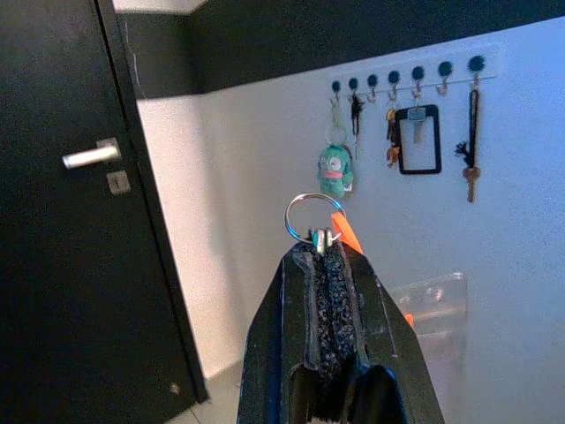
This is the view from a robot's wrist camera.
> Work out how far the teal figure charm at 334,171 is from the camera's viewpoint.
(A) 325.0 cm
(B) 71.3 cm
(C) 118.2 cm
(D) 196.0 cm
(B)
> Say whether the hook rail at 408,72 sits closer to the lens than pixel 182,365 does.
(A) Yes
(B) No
(A)
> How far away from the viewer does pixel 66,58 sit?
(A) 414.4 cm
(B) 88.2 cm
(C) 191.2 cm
(B)
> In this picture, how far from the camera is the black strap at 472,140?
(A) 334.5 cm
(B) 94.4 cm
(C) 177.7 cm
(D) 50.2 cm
(D)
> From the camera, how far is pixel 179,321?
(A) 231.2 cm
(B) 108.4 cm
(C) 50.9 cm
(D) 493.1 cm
(B)
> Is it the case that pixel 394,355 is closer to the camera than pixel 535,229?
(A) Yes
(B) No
(A)
